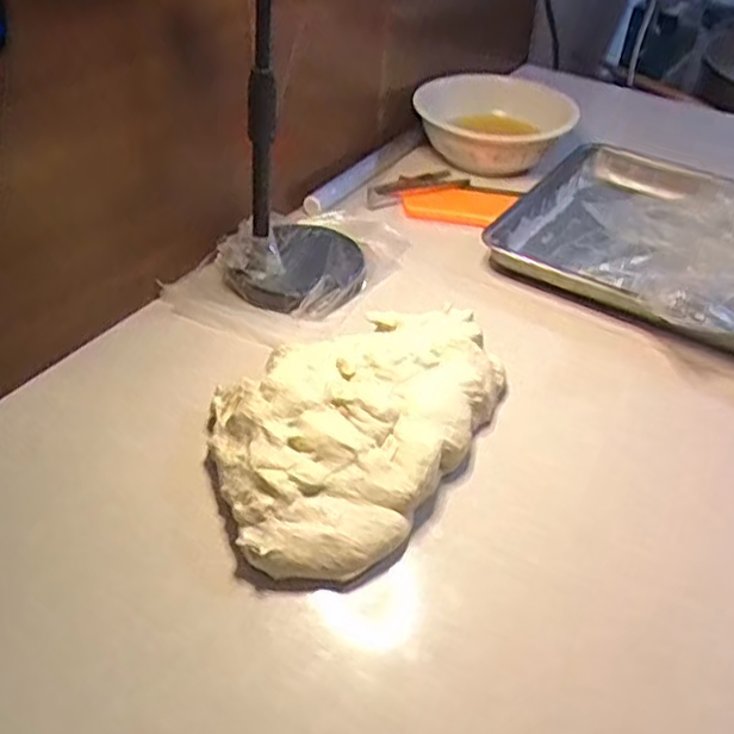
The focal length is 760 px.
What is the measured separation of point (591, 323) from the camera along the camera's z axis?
94.3 cm

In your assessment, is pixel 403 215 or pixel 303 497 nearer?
pixel 303 497

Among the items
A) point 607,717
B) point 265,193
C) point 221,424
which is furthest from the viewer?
point 265,193

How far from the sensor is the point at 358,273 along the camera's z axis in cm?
95.4

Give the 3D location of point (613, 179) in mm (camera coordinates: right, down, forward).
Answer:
(390, -298, 1211)

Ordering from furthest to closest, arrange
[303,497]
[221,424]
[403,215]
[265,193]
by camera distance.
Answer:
1. [403,215]
2. [265,193]
3. [221,424]
4. [303,497]

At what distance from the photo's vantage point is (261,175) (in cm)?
86.8

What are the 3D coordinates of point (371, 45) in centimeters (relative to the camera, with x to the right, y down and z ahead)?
(0.6, -49.6, 118.0)

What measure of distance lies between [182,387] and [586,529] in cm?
44.1

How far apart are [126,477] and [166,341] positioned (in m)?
0.21

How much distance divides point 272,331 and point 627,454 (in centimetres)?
41.3

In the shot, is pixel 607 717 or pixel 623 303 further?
pixel 623 303

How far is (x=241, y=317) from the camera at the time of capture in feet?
3.00

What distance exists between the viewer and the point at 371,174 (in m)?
1.25

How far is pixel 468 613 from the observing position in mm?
633

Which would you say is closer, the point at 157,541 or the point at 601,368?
the point at 157,541

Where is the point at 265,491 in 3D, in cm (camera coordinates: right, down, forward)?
(-8.8, 10.8, 66.2)

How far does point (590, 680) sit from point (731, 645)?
0.429 feet

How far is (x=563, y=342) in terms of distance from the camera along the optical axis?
3.016 ft

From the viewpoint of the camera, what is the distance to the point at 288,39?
105.8 cm

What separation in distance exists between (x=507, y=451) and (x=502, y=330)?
180 millimetres

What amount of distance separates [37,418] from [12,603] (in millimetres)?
210

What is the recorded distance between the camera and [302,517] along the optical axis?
25.77 inches
